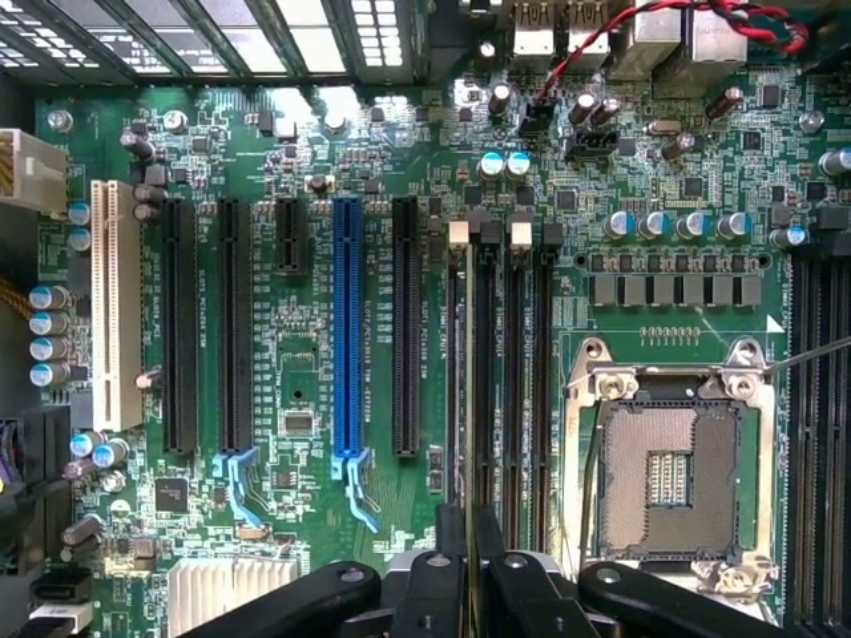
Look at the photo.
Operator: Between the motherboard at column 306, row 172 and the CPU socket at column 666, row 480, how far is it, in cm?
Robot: Approx. 17.3 cm
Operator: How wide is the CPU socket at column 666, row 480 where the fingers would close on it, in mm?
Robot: Approx. 50 mm
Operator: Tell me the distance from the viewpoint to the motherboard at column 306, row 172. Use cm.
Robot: Approx. 19.0 cm
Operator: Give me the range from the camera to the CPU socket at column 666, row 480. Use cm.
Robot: Approx. 18.9 cm
